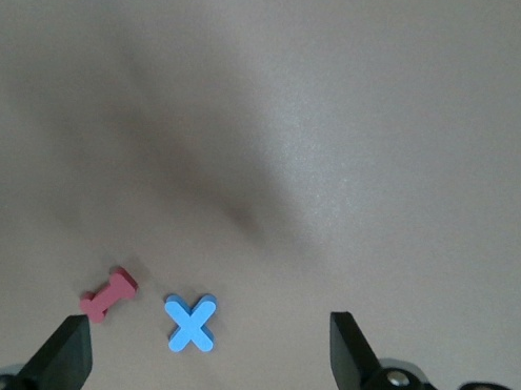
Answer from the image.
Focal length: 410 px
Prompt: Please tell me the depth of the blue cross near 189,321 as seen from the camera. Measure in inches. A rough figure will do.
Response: 9

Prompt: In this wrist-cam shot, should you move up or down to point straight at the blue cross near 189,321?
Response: down

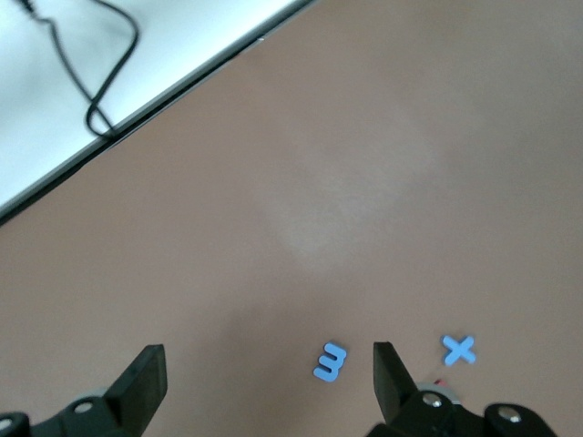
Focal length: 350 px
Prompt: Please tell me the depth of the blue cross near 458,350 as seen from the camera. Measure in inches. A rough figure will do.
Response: 14

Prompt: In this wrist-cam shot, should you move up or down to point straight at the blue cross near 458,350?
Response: down

